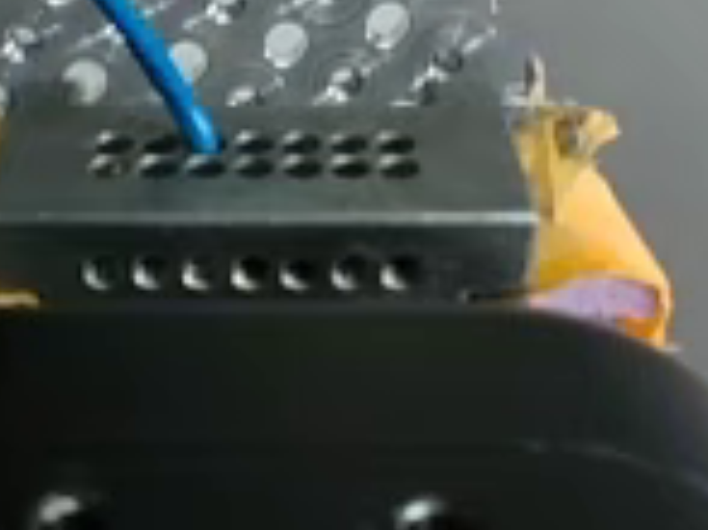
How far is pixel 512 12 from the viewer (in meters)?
0.283

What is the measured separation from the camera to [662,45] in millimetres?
290

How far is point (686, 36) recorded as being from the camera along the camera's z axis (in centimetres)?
29.0

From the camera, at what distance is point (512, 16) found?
284 millimetres

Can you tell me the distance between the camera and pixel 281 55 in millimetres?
281

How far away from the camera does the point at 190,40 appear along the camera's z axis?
0.277 meters

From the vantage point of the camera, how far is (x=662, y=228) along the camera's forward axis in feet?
1.009

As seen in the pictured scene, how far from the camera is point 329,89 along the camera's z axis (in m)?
0.285

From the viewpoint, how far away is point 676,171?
302 millimetres
